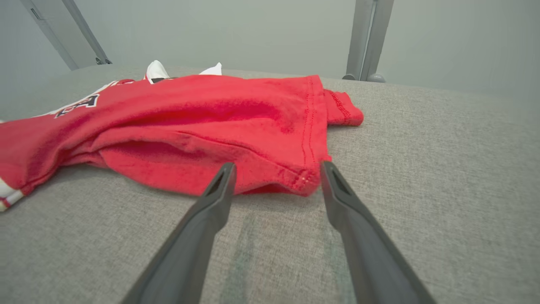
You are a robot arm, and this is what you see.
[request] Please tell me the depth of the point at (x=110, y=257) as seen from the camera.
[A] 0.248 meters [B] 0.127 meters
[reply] [B]
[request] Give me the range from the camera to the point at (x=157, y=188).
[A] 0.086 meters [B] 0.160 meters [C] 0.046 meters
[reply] [B]
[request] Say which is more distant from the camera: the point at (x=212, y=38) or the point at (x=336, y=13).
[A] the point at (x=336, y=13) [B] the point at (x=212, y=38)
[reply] [B]
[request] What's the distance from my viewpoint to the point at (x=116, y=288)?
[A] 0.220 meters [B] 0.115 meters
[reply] [B]
